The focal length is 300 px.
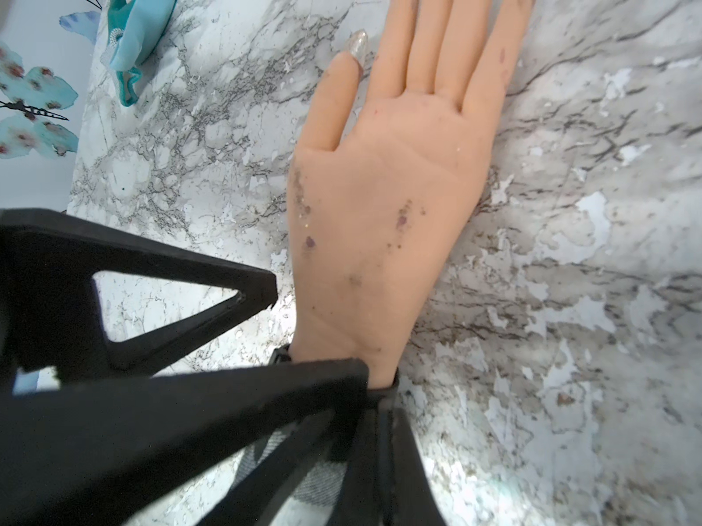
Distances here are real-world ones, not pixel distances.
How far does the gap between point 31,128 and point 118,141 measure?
219 mm

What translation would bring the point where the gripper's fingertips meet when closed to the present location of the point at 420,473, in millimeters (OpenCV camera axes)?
(8, -4, -27)

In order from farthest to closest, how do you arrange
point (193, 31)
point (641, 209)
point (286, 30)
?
point (193, 31), point (286, 30), point (641, 209)

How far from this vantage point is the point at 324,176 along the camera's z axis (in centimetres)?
11.0

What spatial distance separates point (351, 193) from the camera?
0.106 m

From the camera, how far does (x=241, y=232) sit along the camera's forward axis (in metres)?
0.221

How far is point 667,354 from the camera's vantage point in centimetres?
8.4

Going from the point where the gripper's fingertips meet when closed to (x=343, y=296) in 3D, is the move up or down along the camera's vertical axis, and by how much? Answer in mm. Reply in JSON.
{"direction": "up", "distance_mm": 39}

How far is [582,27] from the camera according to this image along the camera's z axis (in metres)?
0.107

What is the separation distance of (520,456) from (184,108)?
35.6 cm

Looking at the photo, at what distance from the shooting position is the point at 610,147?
0.322 ft

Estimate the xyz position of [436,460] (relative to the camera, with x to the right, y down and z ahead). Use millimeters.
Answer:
(37, 78, 123)

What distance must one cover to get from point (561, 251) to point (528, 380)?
4.7 cm

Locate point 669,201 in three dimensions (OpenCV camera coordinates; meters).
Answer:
(0.104, -0.019, 0.088)

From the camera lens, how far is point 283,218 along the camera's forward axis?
196 mm

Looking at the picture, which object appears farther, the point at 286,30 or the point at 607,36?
the point at 286,30

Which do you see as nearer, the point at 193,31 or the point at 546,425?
the point at 546,425

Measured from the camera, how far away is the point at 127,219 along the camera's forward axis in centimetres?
34.6

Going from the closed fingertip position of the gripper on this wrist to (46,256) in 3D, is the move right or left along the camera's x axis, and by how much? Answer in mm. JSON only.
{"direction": "left", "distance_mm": 84}

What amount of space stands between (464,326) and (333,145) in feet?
0.299

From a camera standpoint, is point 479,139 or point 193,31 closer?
point 479,139

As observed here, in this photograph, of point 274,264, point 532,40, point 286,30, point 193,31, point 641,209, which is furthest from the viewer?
point 193,31

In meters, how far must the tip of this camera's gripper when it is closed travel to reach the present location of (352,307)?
0.037

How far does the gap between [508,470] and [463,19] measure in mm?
161

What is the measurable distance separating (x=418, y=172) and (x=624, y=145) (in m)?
0.074

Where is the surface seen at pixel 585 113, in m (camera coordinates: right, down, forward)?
(0.089, -0.053, 0.104)

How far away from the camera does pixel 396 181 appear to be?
10.2 centimetres
